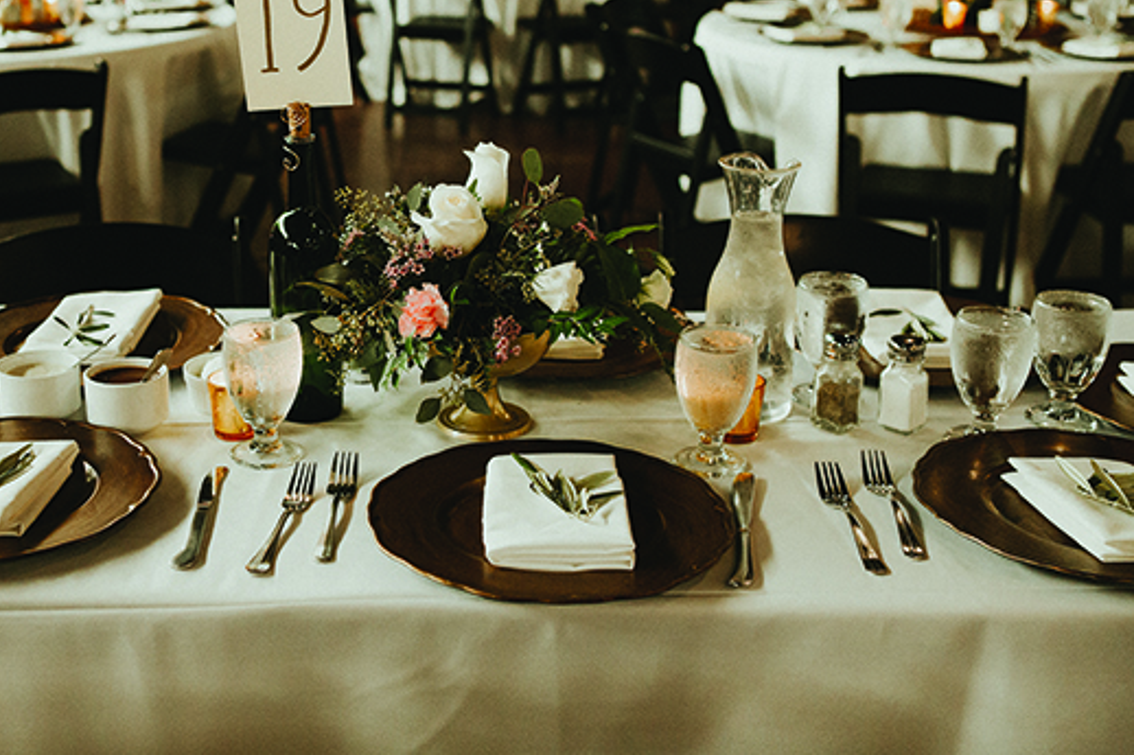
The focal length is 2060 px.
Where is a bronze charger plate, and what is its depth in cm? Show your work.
Location: (456, 524)
Edge pixels: (368, 515), (732, 532)
Size in the image = √((732 - 368)² + (532 - 515)²) = 364 px
Real size ≈ 32.8 cm
Distance from the camera = focal length × real size / size in the image = 2060 × 32.8 / 364 = 185.6 cm
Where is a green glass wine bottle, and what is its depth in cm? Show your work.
Location: (301, 265)
Edge pixels: (294, 103), (314, 421)
Size in the image = √((314 - 294)² + (421 - 103)²) = 319 px
Real size ≈ 32.4 cm
Distance from the camera = focal length × real size / size in the image = 2060 × 32.4 / 319 = 209.2 cm
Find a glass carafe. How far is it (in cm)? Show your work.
Location: (758, 272)
Edge pixels: (747, 154), (771, 421)
Size in the image = √((771 - 747)² + (421 - 154)²) = 268 px
Real size ≈ 27.7 cm
Distance from the camera = focal length × real size / size in the image = 2060 × 27.7 / 268 = 212.9 cm
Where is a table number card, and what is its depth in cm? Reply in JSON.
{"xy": [292, 38], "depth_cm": 209.1}
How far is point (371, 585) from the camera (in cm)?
178.6
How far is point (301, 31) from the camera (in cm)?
208.7
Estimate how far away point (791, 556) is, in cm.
182.5
